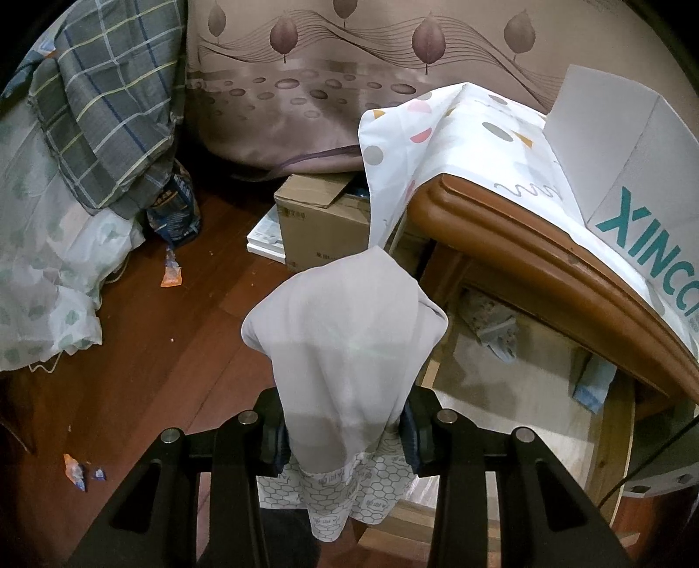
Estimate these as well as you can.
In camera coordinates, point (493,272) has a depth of 16.9 centimeters.
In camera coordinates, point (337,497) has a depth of 9.4 centimeters.
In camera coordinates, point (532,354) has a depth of 30.3 centimeters.
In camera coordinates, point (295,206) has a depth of 46.5 centimeters.
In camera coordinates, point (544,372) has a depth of 29.0 centimeters.
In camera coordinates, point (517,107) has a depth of 25.9 centimeters.
